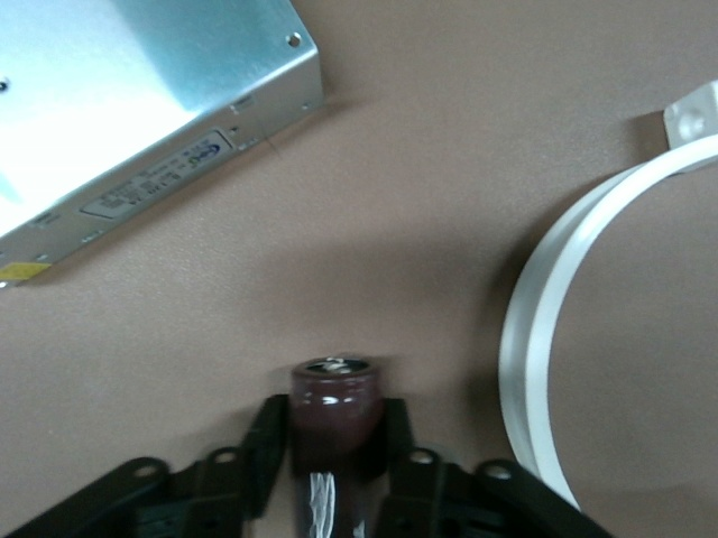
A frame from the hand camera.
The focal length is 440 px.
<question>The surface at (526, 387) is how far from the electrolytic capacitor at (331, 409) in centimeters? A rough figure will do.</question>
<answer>About 6 centimetres, straight-line.</answer>
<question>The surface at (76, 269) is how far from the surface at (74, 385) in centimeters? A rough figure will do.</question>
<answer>About 4 centimetres, straight-line.</answer>
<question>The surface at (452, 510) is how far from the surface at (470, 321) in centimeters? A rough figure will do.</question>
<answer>About 7 centimetres, straight-line.</answer>
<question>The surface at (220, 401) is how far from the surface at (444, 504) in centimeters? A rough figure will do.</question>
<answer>About 9 centimetres, straight-line.</answer>
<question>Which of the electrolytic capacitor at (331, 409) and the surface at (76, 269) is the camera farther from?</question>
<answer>The surface at (76, 269) is farther.</answer>
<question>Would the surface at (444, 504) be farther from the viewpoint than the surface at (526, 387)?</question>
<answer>No</answer>
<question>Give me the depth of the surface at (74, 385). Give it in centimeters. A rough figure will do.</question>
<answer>Its depth is about 15 centimetres.</answer>
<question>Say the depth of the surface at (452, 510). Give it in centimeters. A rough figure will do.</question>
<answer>Roughly 11 centimetres.</answer>
